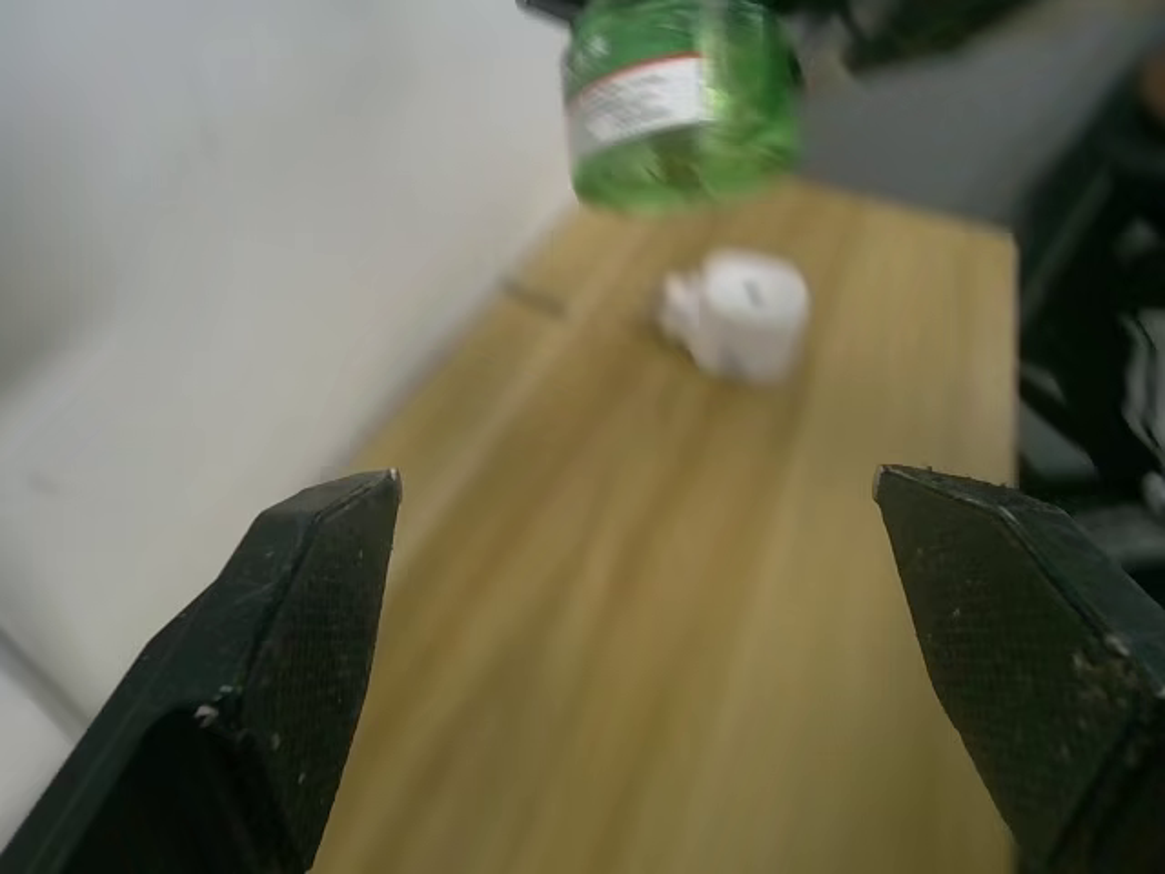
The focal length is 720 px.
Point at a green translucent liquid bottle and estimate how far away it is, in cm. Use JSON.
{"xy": [681, 117], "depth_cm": 13.5}
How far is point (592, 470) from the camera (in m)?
0.345
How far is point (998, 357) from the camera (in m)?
0.429
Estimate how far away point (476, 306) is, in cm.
39.7
